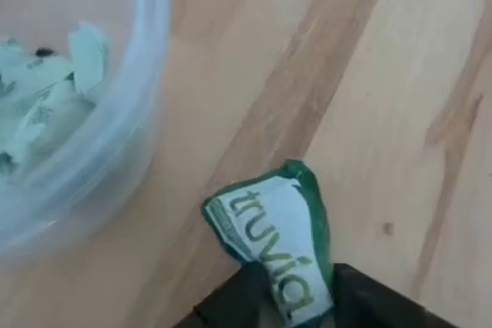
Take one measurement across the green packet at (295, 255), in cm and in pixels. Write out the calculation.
Actual size ≈ 3.6 cm
Endpoints: (249, 180), (329, 310)
Apparent size = √((329 − 249)² + (310 − 180)²) = 153 px
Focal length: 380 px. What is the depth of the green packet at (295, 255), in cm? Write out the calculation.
Distance from the camera = focal length × actual size ÷ apparent size = 380 × 3.6 ÷ 153 = 8.9 cm
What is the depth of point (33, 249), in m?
0.09
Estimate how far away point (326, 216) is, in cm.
9.5
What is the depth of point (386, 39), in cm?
11.7
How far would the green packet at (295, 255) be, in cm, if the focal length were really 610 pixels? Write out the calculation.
Distance from the camera = focal length × actual size ÷ apparent size = 610 × 3.6 ÷ 153 = 14.4 cm
